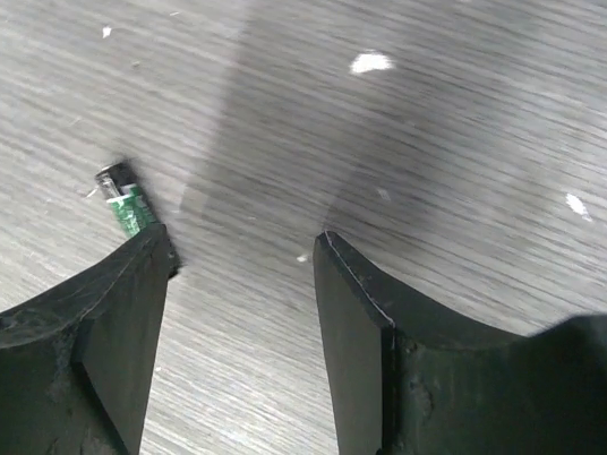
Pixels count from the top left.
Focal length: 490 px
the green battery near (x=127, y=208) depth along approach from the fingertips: 0.7 in
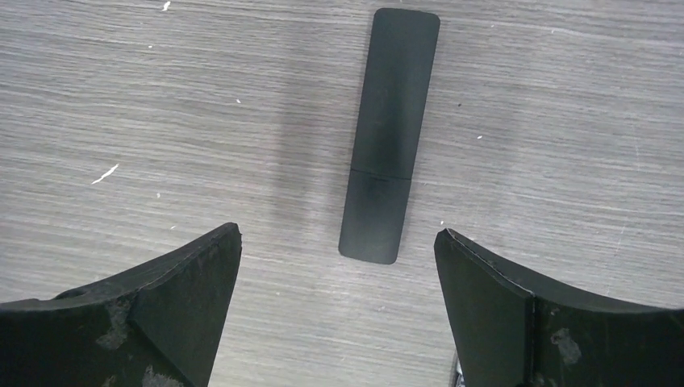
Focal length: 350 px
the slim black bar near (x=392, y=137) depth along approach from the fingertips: 3.1 in
